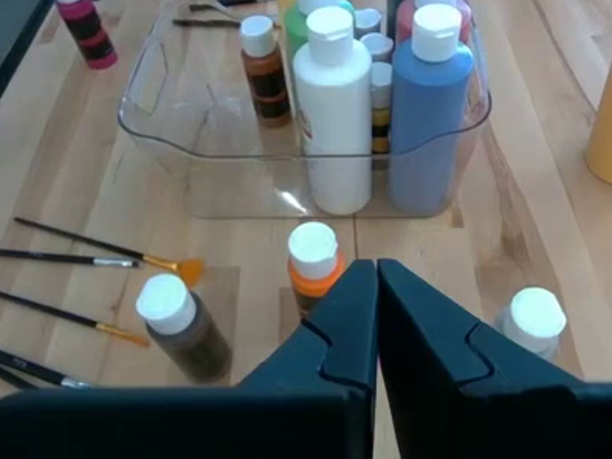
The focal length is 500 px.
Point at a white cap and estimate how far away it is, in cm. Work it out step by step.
Position in the image: (165, 303)
Opposite edges: (146, 283), (188, 326)
Span in pixels = √((188 - 146)² + (326 - 283)²) = 60 px
True span ≈ 3.2 cm
Depth = focal length · true span / span in pixels = 500 · 3.2 / 60 = 26.7 cm
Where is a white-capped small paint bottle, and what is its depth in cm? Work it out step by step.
Position in the image: (530, 321)
Opposite edges: (509, 304), (560, 332)
Span in pixels = √((560 - 509)² + (332 - 304)²) = 58 px
True span ≈ 2.7 cm
Depth = focal length · true span / span in pixels = 500 · 2.7 / 58 = 23.3 cm
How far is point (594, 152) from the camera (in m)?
0.409
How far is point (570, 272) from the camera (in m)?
0.368
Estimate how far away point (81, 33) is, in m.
0.503
